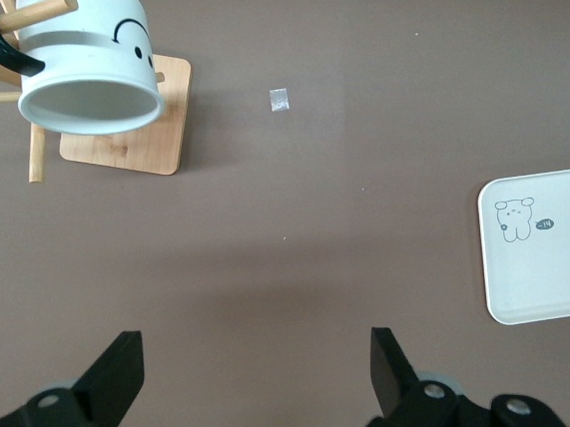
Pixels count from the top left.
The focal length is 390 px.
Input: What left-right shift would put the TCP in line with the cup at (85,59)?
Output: For the cup at (85,59): 11.7 centimeters left.
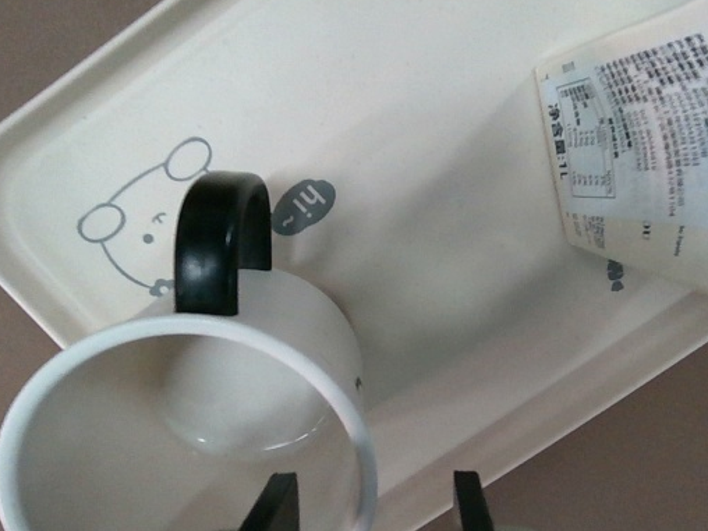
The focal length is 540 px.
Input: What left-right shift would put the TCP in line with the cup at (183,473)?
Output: For the cup at (183,473): 7.2 centimeters left.
